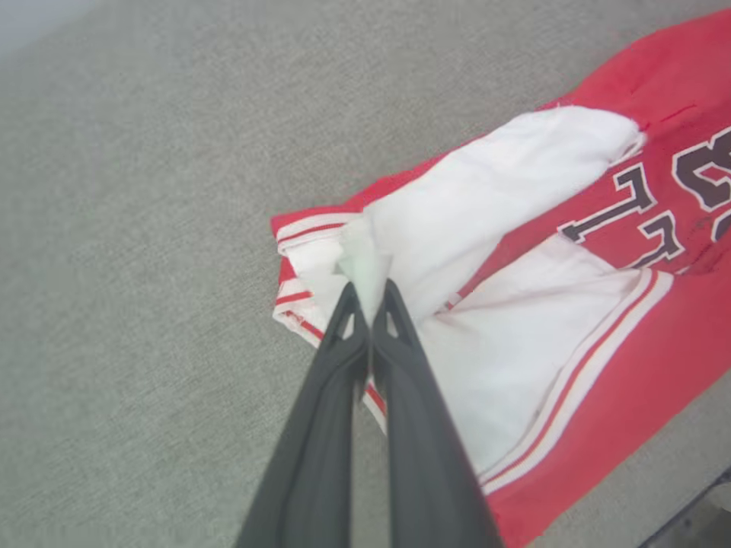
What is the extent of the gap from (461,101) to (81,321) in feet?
0.835

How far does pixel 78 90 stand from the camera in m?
0.256

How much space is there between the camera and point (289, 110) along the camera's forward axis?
23.2cm

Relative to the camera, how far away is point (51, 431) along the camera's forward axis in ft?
0.648

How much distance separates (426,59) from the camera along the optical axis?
234 millimetres

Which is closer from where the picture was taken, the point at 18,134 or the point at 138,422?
the point at 138,422

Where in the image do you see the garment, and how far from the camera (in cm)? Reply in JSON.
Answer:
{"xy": [662, 320], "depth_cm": 18.0}

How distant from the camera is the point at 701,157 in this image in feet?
0.672

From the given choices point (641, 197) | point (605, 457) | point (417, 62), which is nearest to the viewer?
point (605, 457)

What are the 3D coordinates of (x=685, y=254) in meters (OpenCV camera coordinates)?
(0.179, -0.011, 0.193)

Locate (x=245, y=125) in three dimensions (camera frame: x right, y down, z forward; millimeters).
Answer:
(-74, -92, 232)

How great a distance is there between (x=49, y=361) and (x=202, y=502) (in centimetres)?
11.3

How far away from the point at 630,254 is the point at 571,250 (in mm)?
38

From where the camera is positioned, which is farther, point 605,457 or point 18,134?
point 18,134

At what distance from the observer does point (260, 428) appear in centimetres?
19.2

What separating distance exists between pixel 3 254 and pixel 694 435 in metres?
0.413

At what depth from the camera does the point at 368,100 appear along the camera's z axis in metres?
0.229

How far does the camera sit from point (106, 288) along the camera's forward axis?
0.213 metres
